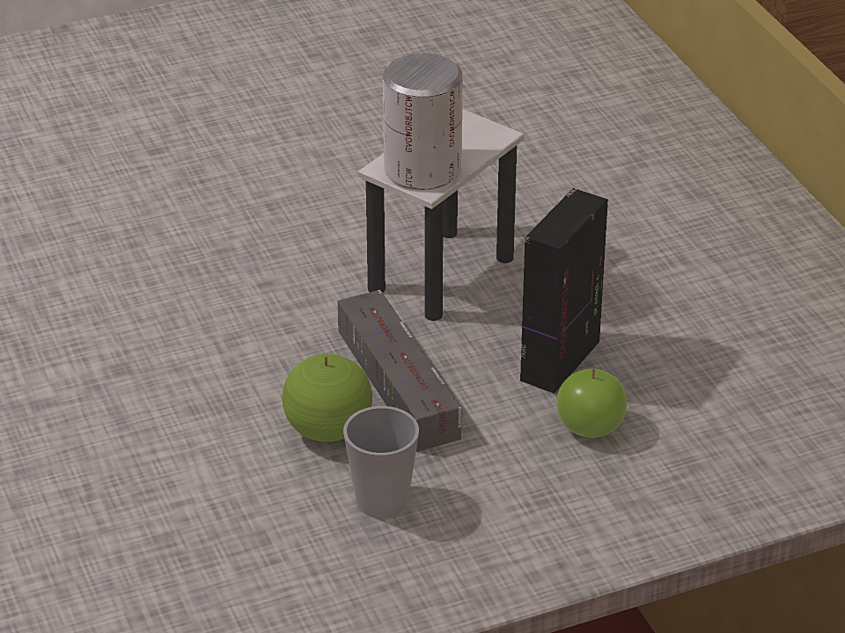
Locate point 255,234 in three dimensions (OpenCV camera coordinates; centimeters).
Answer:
(-17.1, -8.5, 234.9)

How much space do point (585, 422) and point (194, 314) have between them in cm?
42.4

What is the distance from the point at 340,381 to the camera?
2.05 m

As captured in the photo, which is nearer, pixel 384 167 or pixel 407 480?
pixel 407 480

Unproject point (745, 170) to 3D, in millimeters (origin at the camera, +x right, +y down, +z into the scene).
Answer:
(345, -155, 2441)

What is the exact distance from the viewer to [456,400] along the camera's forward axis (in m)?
2.08

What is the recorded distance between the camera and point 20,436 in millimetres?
2096

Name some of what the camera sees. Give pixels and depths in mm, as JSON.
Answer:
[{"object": "cup", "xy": [381, 458], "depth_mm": 1954}, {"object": "box", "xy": [562, 289], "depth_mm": 2078}]

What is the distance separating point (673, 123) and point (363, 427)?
68.1 centimetres

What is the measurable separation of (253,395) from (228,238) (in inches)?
10.04

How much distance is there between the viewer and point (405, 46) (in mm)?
2646

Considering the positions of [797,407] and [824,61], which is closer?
[797,407]

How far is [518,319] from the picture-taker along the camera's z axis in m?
2.23

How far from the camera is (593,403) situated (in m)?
2.06

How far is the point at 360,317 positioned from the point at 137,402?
0.737 feet

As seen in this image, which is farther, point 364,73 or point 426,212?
point 364,73

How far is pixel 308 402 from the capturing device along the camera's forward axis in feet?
6.70

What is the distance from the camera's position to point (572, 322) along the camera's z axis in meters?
2.13
